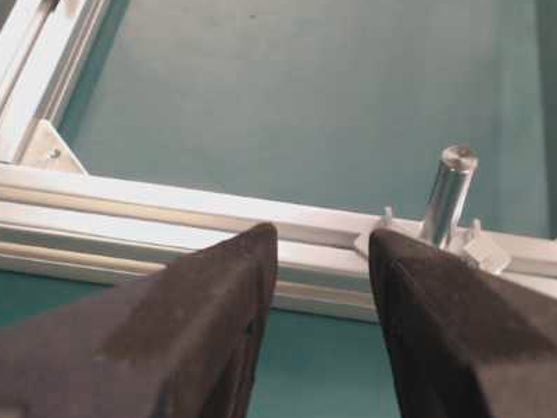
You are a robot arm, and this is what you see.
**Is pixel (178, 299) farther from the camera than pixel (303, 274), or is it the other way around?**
pixel (303, 274)

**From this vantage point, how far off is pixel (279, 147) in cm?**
40

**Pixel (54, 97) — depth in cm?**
39

